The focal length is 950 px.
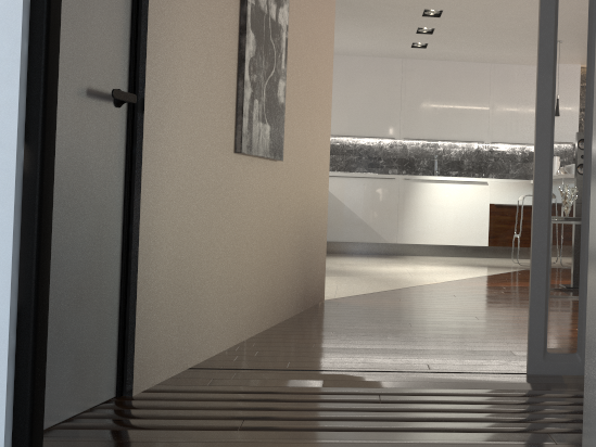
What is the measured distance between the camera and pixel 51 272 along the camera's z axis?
2.81 m

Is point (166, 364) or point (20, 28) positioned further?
point (166, 364)

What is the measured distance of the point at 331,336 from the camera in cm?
471

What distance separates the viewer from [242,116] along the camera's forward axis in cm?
427

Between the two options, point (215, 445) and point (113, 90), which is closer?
point (215, 445)

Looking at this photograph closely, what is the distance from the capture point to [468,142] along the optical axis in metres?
12.2

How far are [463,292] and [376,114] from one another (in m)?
5.34

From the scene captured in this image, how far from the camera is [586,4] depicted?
3.68 m

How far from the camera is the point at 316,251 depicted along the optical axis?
19.9ft

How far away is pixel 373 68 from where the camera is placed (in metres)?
12.1

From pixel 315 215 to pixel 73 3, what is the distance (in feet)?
10.7

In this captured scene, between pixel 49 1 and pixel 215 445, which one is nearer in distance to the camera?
pixel 49 1

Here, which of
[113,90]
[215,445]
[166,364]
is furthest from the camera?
[166,364]

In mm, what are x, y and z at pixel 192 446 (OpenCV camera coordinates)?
(-271, 589, 2643)

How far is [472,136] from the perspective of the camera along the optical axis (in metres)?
12.1

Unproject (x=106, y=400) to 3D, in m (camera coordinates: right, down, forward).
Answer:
(-0.59, 0.56, 3.22)

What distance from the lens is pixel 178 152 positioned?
3597mm

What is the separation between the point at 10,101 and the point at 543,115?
2.55m

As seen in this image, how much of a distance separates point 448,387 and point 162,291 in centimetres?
107

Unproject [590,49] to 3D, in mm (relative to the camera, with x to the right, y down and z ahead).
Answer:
(1160, -699, 3679)

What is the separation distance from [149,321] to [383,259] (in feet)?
25.1

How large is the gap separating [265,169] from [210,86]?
3.10 ft

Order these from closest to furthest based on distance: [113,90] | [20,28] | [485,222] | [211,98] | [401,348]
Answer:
[20,28]
[113,90]
[211,98]
[401,348]
[485,222]
